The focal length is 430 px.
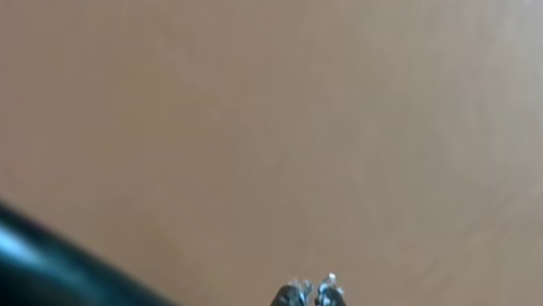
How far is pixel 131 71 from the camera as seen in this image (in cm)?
57.1

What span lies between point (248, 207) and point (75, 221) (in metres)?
0.287

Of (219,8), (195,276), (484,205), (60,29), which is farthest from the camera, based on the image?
(60,29)

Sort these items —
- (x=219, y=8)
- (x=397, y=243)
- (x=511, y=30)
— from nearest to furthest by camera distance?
(x=511, y=30), (x=397, y=243), (x=219, y=8)

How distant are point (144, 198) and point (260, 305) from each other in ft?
0.688

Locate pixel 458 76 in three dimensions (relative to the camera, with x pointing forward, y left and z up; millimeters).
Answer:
(403, -185, 75)

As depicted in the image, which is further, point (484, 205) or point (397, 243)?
point (397, 243)

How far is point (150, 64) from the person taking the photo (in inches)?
21.93

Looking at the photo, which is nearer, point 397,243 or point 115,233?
point 397,243

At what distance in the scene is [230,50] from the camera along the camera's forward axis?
50.7 centimetres

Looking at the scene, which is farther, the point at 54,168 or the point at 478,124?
the point at 54,168

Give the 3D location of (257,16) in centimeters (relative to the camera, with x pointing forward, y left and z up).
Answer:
(48.8, 1.4, 15.5)

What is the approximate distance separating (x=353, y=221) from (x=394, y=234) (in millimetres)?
48

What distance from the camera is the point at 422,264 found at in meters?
0.440

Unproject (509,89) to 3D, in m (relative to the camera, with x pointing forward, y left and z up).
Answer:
(0.384, -0.227, 0.061)

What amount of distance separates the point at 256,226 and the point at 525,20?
36.3 centimetres

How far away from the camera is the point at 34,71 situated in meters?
0.643

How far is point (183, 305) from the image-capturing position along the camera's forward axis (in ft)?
1.909

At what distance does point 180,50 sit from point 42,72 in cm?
23.7

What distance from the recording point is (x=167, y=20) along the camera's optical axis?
539 millimetres

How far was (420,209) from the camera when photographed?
1.421 ft

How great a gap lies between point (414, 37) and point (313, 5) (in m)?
0.114

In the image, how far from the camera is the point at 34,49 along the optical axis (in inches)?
25.14
